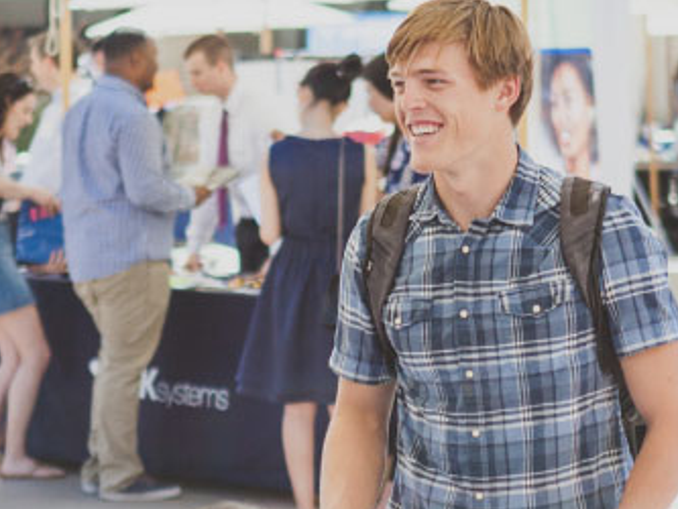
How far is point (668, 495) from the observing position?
2092 mm

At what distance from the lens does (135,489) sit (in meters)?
6.13

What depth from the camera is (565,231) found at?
2.10m

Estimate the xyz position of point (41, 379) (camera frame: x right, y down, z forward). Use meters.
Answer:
(-1.08, 0.45, 6.49)

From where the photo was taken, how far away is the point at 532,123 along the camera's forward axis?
7016mm

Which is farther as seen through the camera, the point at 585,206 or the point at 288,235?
the point at 288,235

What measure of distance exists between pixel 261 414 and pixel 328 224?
1.00 metres

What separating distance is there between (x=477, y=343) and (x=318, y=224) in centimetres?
330

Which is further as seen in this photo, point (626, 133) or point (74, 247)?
point (626, 133)

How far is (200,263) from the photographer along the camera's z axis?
8.06m

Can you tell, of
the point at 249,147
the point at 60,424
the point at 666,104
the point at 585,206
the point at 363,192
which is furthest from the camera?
the point at 666,104

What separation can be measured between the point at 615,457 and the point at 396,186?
149 inches

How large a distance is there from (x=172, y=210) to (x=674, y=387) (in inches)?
150

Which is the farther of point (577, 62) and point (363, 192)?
point (577, 62)

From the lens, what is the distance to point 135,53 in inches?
228

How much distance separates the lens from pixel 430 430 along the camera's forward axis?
2.18 meters

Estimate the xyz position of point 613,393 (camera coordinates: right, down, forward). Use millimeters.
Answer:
(322, 164, 2173)

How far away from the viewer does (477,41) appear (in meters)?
2.09

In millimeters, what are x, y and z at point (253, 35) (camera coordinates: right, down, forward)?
(-1076, -2761, 22778)

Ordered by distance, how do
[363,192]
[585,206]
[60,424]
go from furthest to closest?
[60,424], [363,192], [585,206]

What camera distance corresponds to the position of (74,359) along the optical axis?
6562mm

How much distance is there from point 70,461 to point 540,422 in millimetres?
4751

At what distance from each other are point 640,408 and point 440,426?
0.76 ft
